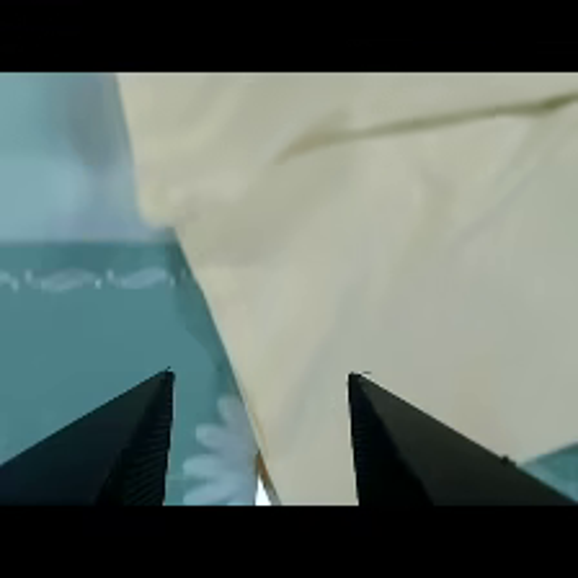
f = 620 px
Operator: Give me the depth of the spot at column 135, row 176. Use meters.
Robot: That's 0.272m.
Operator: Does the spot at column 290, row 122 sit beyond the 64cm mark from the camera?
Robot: Nope.
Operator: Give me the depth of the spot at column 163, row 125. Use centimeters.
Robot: 27.2cm, roughly.
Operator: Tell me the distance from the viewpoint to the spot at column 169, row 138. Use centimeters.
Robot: Close to 27.4cm.
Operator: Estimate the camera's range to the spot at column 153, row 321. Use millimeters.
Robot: Estimated at 288mm.
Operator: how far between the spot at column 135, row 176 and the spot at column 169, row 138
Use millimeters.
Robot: Around 23mm, point to point.
